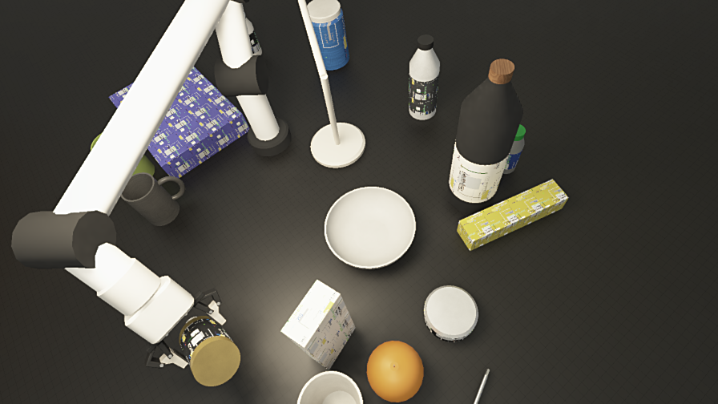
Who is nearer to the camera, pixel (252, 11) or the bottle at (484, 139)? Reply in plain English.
In the depth comparison of pixel (252, 11) and the bottle at (484, 139), the closer one is the bottle at (484, 139).

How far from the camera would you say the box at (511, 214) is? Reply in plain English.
The estimated depth of the box at (511, 214) from the camera is 704 mm.

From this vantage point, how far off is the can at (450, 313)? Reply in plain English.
The depth of the can at (450, 313) is 632 mm.

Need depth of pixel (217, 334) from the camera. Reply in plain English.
Relative to the camera, pixel (217, 334) sits at a depth of 538 mm.

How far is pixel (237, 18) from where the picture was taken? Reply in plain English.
In camera coordinates, pixel (237, 18) has a depth of 675 mm.

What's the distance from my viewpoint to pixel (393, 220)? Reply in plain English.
Looking through the camera, pixel (393, 220) is about 760 mm away.

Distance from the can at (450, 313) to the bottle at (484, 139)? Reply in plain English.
Measured in 3D, the distance from the bottle at (484, 139) to the can at (450, 313) is 276 mm.

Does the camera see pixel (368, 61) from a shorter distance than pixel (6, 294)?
No.

